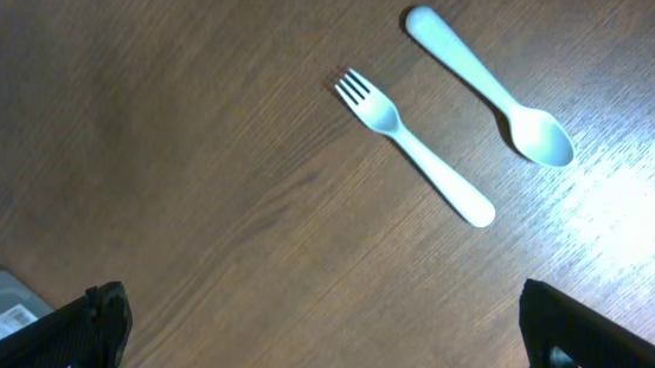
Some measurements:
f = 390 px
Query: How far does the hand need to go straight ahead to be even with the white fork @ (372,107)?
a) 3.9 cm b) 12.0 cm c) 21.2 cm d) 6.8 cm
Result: c
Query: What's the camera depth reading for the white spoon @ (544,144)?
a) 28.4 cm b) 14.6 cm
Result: a
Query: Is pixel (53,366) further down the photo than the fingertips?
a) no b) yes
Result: b
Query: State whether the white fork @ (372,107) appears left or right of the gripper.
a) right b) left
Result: a
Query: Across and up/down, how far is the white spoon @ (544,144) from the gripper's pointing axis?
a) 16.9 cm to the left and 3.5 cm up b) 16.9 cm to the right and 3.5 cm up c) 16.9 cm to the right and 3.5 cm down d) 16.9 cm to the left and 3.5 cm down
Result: c
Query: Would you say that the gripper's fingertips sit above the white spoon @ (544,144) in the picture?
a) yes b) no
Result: b
